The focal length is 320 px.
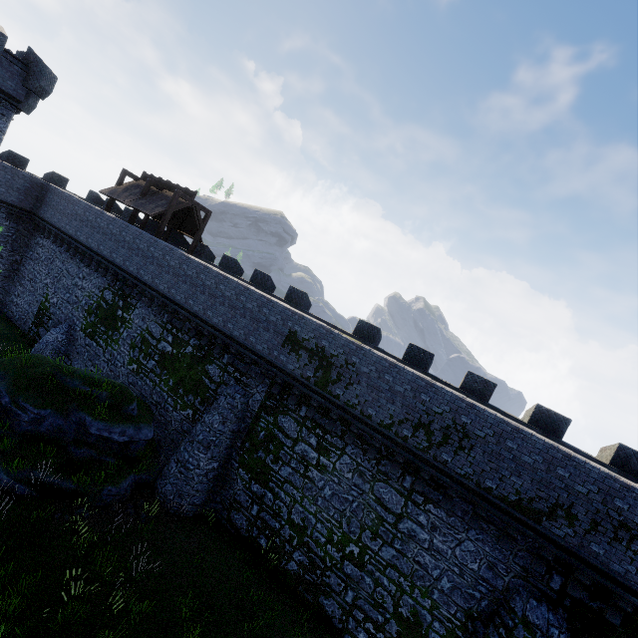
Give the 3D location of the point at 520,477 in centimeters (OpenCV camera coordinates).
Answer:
(652, 510, 1030)

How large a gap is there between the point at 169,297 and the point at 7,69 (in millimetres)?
17097

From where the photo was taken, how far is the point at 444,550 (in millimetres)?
11250

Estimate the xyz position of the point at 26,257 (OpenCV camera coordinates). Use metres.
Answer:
(-23.10, -4.84, 25.19)

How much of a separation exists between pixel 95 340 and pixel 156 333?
5.36m

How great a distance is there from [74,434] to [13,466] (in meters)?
1.99

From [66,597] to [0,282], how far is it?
1039 inches

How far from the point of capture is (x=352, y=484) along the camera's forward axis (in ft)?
42.0

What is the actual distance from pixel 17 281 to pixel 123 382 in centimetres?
1534

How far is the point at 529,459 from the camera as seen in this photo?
33.7 ft

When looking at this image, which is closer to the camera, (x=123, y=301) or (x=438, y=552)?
(x=438, y=552)

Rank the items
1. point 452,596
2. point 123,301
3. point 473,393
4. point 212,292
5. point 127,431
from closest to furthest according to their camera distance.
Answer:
point 452,596 < point 127,431 < point 473,393 < point 212,292 < point 123,301

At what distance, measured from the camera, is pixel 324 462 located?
13.4 meters

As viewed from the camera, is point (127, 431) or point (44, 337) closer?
point (127, 431)

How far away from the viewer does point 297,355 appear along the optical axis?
554 inches

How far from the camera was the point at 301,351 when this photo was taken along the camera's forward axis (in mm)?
14031

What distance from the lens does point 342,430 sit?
524 inches

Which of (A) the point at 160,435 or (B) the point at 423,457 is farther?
(A) the point at 160,435

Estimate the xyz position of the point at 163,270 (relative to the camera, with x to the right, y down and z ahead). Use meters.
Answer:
(-8.83, -2.75, 18.17)

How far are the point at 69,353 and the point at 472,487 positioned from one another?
80.1 ft

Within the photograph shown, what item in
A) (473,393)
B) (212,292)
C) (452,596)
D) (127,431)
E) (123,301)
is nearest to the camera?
(452,596)

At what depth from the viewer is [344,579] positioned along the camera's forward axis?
40.7ft

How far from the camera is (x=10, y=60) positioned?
18797 mm
